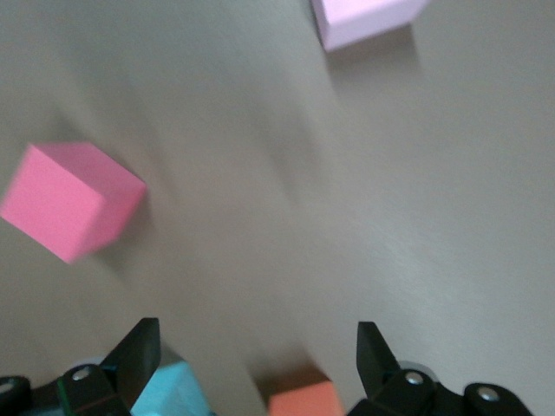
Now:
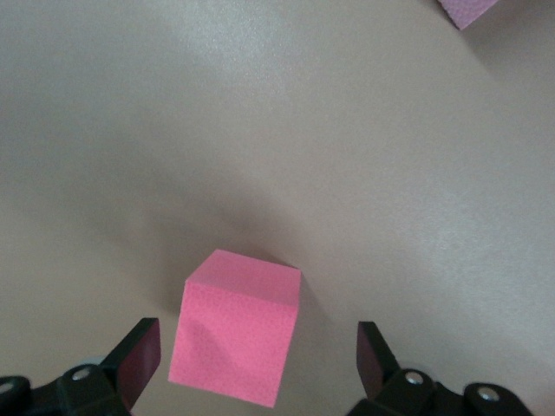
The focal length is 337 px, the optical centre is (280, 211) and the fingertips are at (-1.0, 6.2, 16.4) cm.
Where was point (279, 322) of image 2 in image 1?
[89, 202]
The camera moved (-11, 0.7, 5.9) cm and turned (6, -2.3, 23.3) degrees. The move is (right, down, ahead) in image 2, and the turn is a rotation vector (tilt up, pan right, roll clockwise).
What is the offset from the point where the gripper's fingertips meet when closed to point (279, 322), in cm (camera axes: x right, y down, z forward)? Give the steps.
Match in image 1: (89, 202)
Lens distortion: small
With the camera's turn undone = (89, 202) rotated by (-6, 2.3, -23.3) degrees = (122, 309)
Parallax in x = 122 - 279 = -157 px
Pixels from centre = 122 - 280 = -158 px
Depth = (focal length * move right - pixels from centre * move ahead) / parallax = (337 * (-11) - (-158) * 5.9) / (-157) = (-3707 - (-932.2)) / (-157) = -2774.8 / (-157) = 17.7 cm
Right of the camera = (x - centre x) * depth / focal length = (279 - 280) * 17.7 / 337 = -0.1 cm
Down from the camera = (y - centre y) * depth / focal length = (322 - 211) * 17.7 / 337 = 5.8 cm
Offset = (right, down, depth) - fingertips = (-0.1, 5.8, 17.7) - (-1.0, 6.2, 16.4) = (0.9, -0.4, 1.3) cm
Is that point where the fingertips would close? maybe
